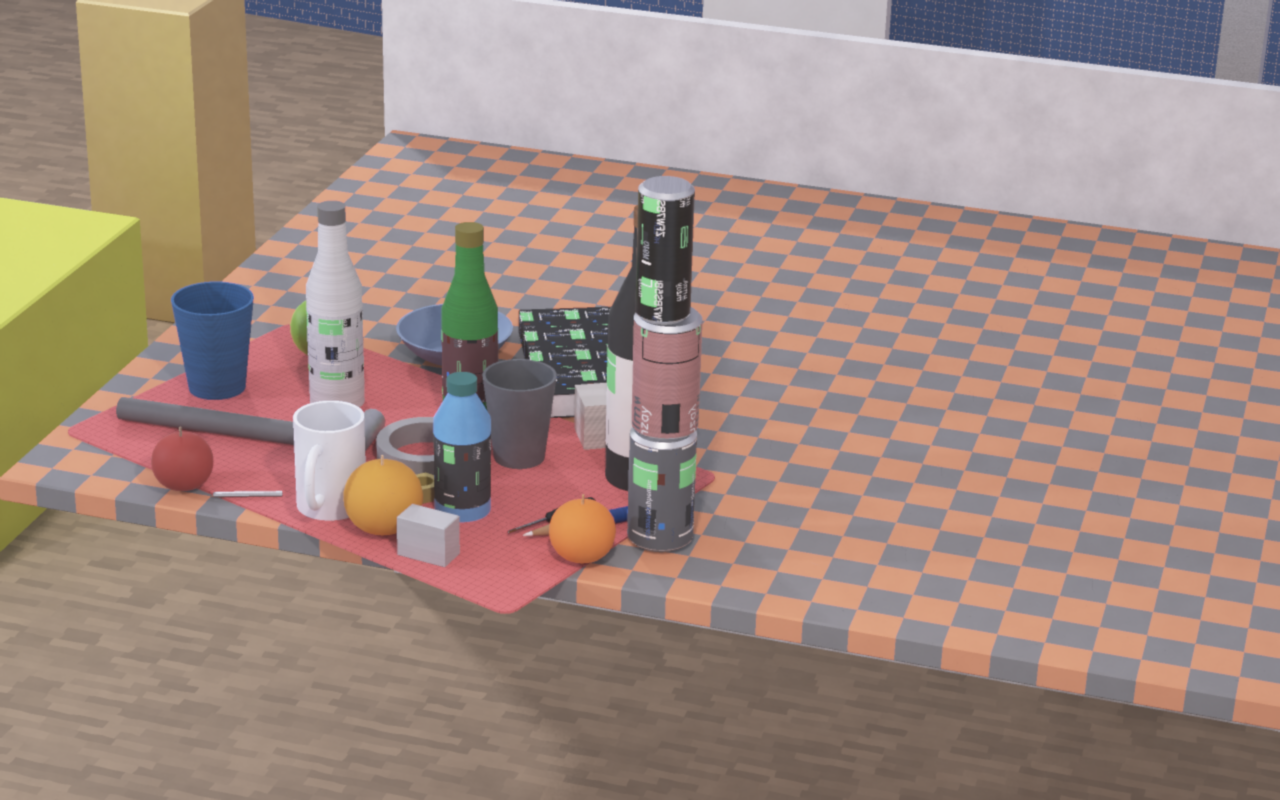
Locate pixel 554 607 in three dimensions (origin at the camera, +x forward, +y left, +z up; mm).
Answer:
(3846, 127, -309)

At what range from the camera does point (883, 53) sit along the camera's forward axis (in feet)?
10.97

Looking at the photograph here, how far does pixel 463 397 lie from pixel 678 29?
3.309 ft

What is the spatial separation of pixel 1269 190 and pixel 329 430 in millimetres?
1317

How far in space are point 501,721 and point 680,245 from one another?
1310mm

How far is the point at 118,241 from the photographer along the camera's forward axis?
4167mm

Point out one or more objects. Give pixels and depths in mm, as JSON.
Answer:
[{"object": "bottle", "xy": [462, 451], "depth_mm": 2570}]

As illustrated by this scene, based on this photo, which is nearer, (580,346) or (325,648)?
(580,346)

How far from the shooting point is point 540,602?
3.86 meters

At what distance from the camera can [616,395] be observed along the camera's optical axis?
8.641ft

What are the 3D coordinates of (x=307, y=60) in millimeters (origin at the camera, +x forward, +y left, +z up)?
(6008, 773, 789)

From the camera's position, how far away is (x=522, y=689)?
364.5 centimetres

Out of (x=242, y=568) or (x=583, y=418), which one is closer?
(x=583, y=418)

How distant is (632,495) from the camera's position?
8.358 ft

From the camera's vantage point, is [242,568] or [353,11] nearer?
[242,568]

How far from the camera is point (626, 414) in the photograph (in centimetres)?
263.4

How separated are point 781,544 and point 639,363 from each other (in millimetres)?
251

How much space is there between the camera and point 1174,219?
332.5cm
